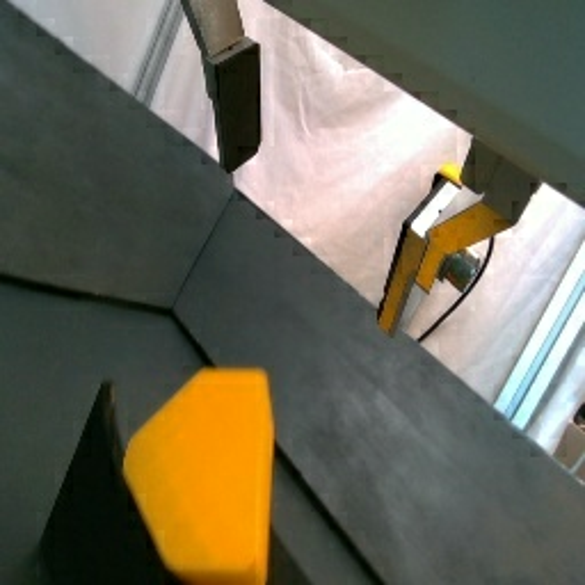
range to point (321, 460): 14.3 inches
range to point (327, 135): 26.0 inches
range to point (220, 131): 5.7 inches
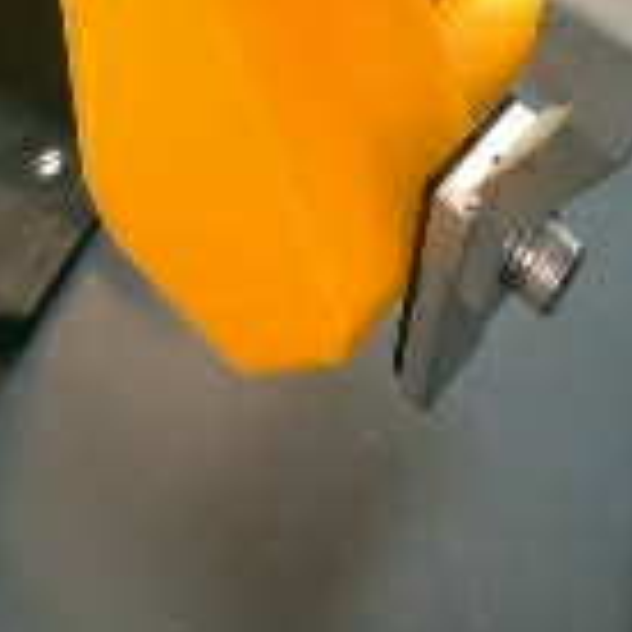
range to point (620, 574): 8.6 inches
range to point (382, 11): 4.9 inches
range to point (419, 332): 5.2 inches
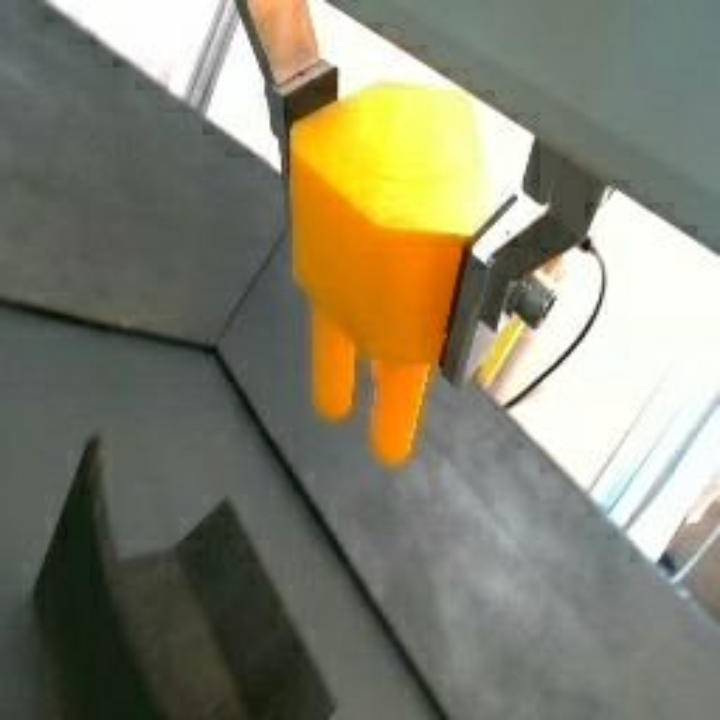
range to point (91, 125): 15.9 inches
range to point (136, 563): 10.0 inches
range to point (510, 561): 14.7 inches
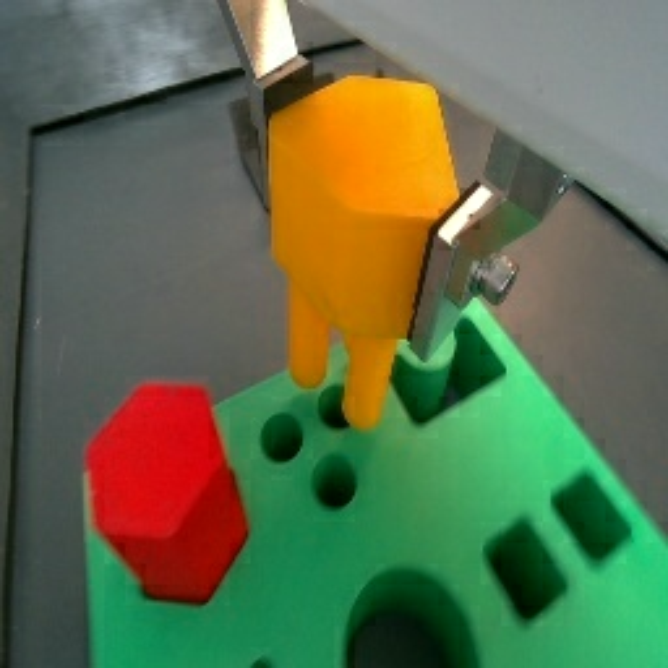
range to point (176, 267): 13.7 inches
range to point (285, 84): 5.4 inches
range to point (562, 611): 6.4 inches
